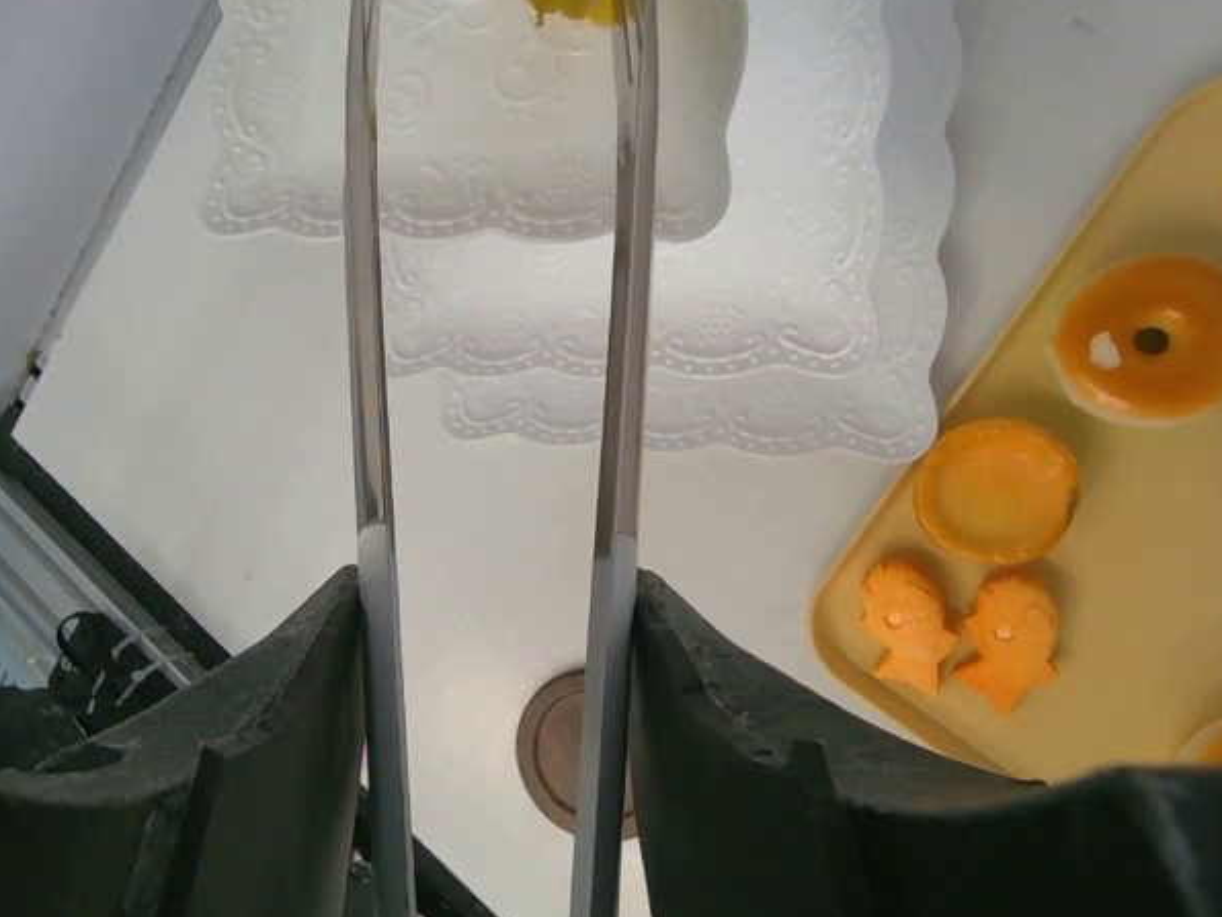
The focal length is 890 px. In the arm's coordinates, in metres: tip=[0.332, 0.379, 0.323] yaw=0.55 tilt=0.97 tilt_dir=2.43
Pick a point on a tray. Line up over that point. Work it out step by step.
Tray: at (1206, 569)
Going straight down, the gripper lands at: (753, 522)
Offset right in the image ≈ 0.184 m
Offset up in the image ≈ -0.015 m
Image right, in the arm's axes = (cos(yaw), sin(yaw)) = (cos(0.55), sin(0.55)) = (0.853, 0.523)
Image up, in the arm's axes = (-sin(yaw), cos(yaw)) = (-0.523, 0.853)
Move = offset right × image right + offset up × image up = 0.184 × (0.853, 0.523) + (-0.015) × (-0.523, 0.853) = (0.165, 0.083) m
New position = tip + move = (0.332, 0.379) + (0.165, 0.083) = (0.497, 0.462) m
Distance to move = √(0.165² + 0.083²) = 0.185 m
Lined up to begin with (within 0.02 m)? 0.185 ≥ 0.02, so no
